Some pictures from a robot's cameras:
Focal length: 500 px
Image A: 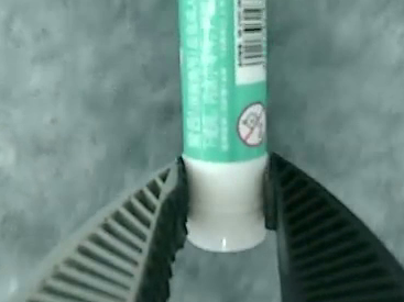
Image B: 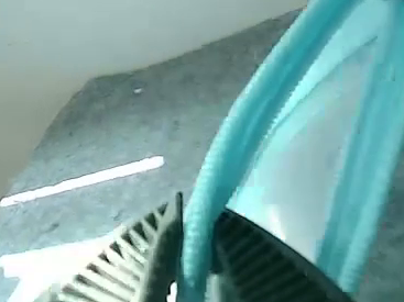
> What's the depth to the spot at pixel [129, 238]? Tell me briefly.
Somewhere near 4.5 inches.
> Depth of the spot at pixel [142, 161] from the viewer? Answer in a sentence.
The camera is 16.0 inches from the spot at pixel [142, 161].
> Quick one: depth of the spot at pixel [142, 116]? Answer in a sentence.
That's 18.0 inches.
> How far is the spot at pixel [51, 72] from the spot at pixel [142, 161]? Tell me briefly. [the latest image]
9.8 inches or so.
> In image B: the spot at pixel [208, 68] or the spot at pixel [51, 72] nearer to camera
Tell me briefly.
Should be the spot at pixel [208, 68].
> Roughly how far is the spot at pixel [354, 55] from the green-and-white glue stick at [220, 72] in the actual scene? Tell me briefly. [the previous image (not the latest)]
About 1.3 inches, straight-line.
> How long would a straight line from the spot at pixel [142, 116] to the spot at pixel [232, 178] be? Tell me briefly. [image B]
Straight line: 13.6 inches.
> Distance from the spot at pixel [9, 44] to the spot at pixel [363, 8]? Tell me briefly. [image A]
3.2 inches
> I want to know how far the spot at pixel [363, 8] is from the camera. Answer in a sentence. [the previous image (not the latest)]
Its depth is about 4.4 inches.
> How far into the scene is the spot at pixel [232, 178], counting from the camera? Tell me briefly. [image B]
4.8 inches from the camera.
